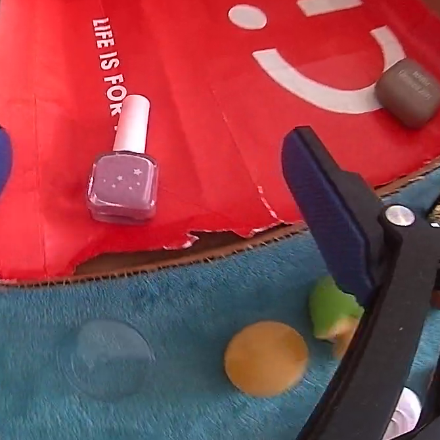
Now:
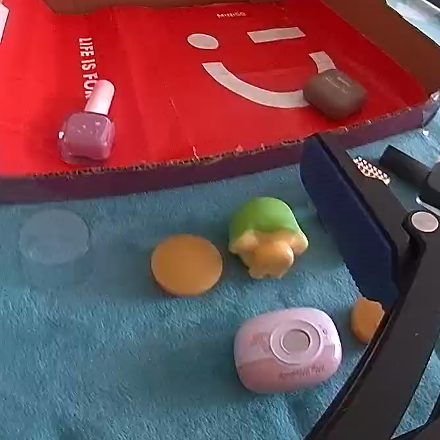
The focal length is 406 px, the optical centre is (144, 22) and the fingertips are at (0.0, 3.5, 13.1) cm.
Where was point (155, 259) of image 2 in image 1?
[230, 359]
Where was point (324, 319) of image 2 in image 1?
[410, 401]
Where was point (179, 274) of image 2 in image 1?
[259, 375]
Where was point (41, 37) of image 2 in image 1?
[44, 24]
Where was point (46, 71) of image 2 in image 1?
[57, 76]
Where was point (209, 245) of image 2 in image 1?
[292, 332]
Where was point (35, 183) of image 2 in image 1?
[62, 268]
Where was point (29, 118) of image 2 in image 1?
[43, 159]
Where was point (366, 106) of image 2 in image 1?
out of view
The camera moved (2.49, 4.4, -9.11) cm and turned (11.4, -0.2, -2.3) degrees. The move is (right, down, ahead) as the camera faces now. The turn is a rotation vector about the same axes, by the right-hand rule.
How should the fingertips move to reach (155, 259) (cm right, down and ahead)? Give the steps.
In image 1: (230, 359)
Lens distortion: too large to triangulate
Depth by eye ≈ 18.5 cm
Right of the camera ≈ 0.6 cm
Down from the camera ≈ 12.3 cm
From the fingertips = (right, down, depth) - fingertips = (0.6, 12.3, 18.5) - (0.0, 3.5, 13.1) = (0.6, 8.8, 5.4) cm
Is that point where the fingertips would close? no
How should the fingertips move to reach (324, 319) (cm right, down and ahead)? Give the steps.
In image 1: (410, 401)
Lens distortion: too large to triangulate
Depth by eye ≈ 14.2 cm
Right of the camera ≈ 8.7 cm
Down from the camera ≈ 14.3 cm
From the fingertips = (right, down, depth) - fingertips = (8.7, 14.3, 14.2) - (0.0, 3.5, 13.1) = (8.7, 10.8, 1.1) cm
Is that point where the fingertips would close? no
